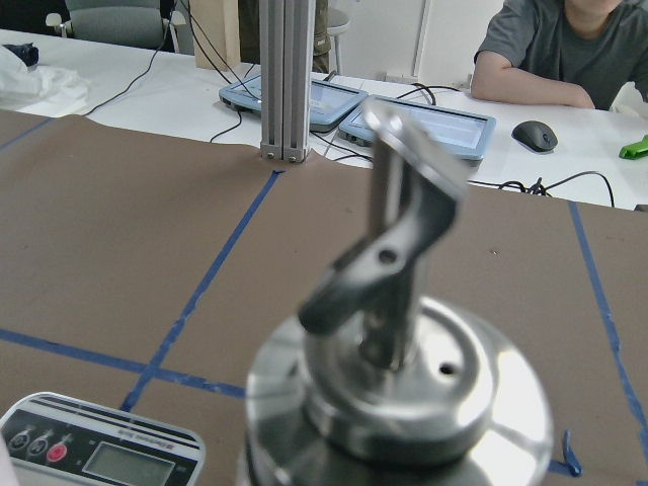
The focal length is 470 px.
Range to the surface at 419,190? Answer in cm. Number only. 14.3
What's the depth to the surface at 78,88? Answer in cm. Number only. 109.7
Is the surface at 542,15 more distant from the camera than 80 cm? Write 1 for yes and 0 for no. 1
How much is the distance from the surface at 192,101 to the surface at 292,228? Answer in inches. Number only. 27.2
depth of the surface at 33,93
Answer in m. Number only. 1.032
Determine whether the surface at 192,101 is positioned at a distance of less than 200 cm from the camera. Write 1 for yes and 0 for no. 1
